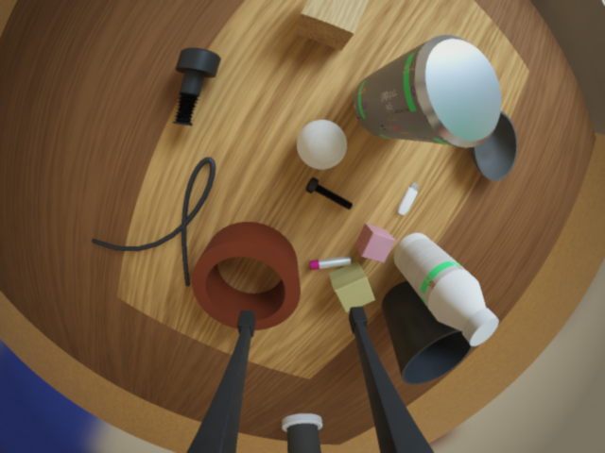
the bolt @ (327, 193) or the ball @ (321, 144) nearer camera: The ball.
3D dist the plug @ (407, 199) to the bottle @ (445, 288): 0.103 meters.
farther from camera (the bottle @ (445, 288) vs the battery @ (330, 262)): The battery.
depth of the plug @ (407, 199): 0.237 meters.
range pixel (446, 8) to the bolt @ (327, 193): 0.270 meters.
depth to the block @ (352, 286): 0.235 meters.
